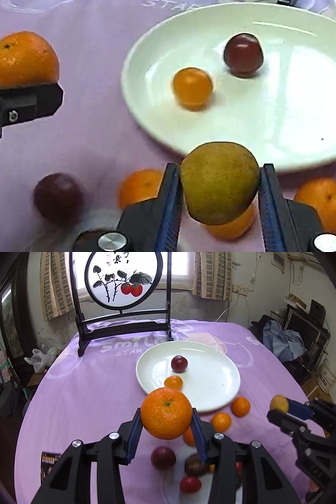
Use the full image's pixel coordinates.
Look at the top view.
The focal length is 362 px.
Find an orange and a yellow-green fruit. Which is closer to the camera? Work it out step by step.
Orange: pixel (20, 61), depth ≈ 16.2 cm
Yellow-green fruit: pixel (219, 183), depth ≈ 10.2 cm
Depths: 10.2 < 16.2
Closer to the camera: yellow-green fruit
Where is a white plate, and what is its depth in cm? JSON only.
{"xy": [313, 118], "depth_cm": 31.6}
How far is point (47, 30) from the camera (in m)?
0.454
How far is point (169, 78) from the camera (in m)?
0.365
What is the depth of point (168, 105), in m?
0.332
